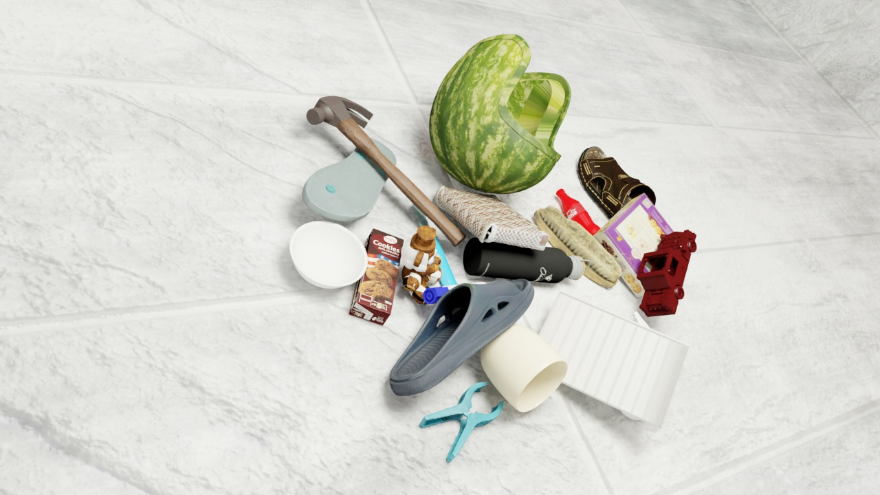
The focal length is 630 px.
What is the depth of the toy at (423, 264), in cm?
91.7
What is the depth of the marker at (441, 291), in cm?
94.1
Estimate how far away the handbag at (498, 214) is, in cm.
103.2
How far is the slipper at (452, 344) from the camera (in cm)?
86.7
